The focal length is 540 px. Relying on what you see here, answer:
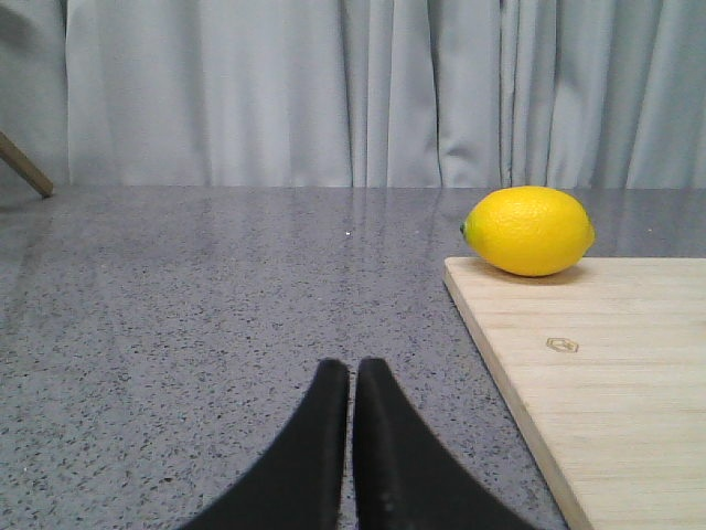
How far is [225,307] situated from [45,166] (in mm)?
465

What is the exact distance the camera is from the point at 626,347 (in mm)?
304

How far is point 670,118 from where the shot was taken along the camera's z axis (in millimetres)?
727

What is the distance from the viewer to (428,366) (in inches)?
12.43

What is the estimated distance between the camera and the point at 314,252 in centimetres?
49.3

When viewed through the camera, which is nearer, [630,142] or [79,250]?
[79,250]

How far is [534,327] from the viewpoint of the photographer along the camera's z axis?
323 mm

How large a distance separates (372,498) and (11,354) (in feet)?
1.039

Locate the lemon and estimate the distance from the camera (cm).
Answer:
(530, 230), 36.6 cm

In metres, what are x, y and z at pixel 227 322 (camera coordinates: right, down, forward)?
(-0.084, 0.053, 0.363)

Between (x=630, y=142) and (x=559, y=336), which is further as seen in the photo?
(x=630, y=142)

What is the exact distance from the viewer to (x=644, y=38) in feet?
2.309

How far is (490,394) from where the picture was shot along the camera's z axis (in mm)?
291

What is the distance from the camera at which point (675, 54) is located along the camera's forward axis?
0.695m

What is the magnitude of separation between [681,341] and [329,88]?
20.10 inches

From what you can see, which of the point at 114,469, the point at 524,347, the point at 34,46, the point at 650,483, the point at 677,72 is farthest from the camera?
the point at 677,72

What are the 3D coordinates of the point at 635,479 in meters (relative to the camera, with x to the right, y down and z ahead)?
(0.107, 0.090, 0.209)

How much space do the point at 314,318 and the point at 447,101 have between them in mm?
451
